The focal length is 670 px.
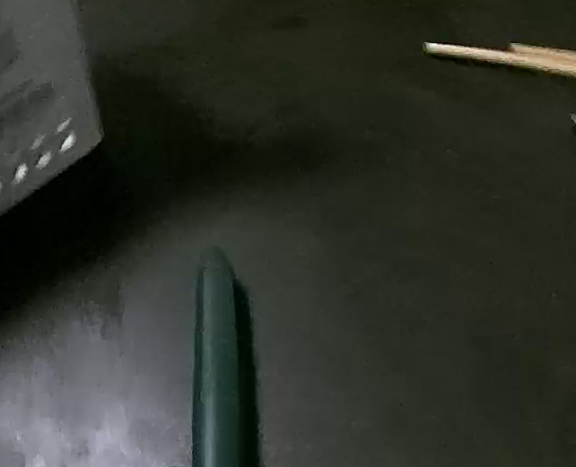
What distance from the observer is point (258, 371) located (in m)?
0.20

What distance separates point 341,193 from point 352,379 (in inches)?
2.72

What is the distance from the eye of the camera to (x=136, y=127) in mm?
249

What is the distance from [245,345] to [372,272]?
4.9cm

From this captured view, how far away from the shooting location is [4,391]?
0.19 metres

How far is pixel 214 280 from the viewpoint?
198mm

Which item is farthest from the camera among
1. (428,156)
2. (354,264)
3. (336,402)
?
(428,156)

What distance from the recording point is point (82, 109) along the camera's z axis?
8.40 inches

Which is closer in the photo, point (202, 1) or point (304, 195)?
point (304, 195)

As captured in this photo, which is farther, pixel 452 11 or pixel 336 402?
pixel 452 11

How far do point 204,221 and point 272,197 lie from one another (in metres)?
0.03

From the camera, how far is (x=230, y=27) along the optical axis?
283 millimetres

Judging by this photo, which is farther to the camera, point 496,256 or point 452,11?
point 452,11

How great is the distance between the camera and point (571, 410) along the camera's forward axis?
19.5cm

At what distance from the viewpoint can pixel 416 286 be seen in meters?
0.22

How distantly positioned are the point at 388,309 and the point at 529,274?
0.05 m

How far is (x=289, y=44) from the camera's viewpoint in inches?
10.92

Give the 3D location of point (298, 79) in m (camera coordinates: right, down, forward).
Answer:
(0.005, -0.062, 0.266)

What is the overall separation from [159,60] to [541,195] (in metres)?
0.16

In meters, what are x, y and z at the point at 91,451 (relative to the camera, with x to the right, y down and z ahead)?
(-0.057, 0.063, 0.181)

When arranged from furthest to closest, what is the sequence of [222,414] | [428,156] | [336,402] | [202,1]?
[202,1], [428,156], [336,402], [222,414]

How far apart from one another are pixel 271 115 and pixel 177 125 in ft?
0.12

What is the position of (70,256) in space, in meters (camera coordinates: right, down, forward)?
(-0.073, 0.007, 0.217)
